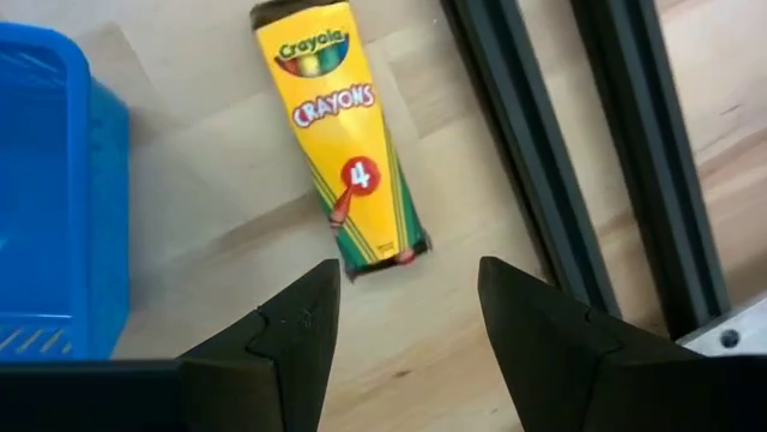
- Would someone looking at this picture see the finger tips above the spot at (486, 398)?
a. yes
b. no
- a. yes
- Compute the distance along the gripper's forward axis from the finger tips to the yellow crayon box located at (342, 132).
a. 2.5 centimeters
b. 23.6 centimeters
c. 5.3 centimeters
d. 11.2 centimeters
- c. 5.3 centimeters
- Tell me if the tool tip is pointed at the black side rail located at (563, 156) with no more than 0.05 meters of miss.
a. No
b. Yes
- a. No
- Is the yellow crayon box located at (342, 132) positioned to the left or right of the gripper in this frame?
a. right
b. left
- b. left
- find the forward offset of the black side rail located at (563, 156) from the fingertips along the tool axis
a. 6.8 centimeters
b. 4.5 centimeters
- a. 6.8 centimeters
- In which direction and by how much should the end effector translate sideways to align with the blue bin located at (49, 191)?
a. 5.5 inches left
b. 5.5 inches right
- a. 5.5 inches left
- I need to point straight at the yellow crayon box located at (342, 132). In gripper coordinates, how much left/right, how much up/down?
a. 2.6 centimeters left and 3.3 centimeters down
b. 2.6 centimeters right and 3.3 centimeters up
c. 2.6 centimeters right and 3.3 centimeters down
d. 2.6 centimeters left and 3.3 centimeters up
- d. 2.6 centimeters left and 3.3 centimeters up
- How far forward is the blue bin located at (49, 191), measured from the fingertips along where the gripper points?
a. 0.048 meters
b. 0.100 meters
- a. 0.048 meters
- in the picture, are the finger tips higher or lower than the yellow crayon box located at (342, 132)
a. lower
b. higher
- a. lower
